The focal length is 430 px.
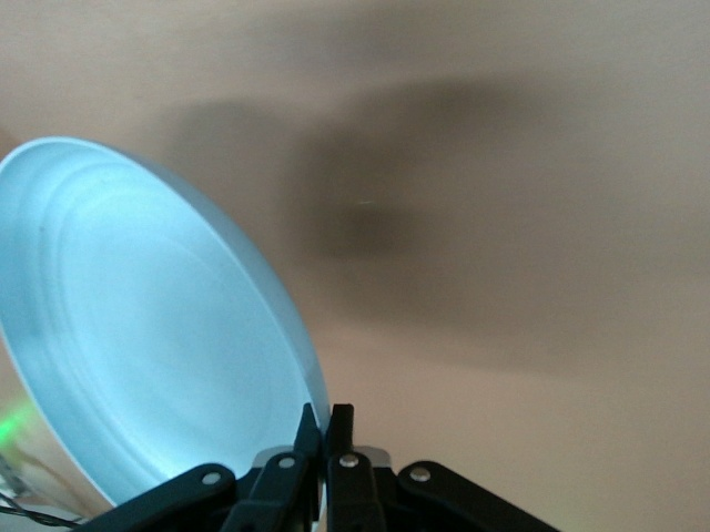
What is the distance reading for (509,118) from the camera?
233 mm

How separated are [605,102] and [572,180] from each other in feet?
0.139

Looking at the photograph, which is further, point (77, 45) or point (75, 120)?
point (75, 120)

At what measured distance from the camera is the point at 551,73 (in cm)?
21.6

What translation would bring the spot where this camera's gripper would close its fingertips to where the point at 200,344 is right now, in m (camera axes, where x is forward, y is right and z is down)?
(0.029, -0.060, -0.025)

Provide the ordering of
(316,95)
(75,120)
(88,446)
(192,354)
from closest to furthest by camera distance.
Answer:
(192,354), (88,446), (316,95), (75,120)

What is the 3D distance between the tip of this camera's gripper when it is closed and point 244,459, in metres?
0.069

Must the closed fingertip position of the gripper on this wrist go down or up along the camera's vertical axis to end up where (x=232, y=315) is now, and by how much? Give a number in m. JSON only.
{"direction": "up", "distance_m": 0.040}

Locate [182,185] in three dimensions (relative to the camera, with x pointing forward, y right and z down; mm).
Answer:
(138, -57, -27)

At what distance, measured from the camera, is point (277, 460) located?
11.7 centimetres

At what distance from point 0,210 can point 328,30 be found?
0.182 metres

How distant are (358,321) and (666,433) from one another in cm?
24.0

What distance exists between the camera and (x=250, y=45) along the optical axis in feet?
0.847

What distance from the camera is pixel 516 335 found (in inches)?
12.05

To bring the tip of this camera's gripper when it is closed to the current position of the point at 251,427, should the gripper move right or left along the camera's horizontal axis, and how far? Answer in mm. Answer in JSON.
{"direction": "left", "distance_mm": 39}

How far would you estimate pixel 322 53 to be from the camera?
0.810 ft

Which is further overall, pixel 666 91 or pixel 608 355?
pixel 608 355

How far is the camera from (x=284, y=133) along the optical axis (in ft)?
0.924

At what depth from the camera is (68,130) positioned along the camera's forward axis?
1.120 ft

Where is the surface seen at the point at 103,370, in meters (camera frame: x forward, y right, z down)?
(0.220, -0.131, 0.053)

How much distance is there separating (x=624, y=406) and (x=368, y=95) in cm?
28.0

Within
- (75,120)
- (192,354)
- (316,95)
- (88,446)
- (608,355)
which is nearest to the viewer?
(192,354)

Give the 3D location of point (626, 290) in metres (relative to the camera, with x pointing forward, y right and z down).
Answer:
(0.263, 0.166, 0.014)

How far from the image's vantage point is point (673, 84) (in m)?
0.202

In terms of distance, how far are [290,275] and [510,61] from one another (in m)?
0.216

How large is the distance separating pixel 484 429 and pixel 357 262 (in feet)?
0.612

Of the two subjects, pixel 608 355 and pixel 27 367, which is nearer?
pixel 27 367
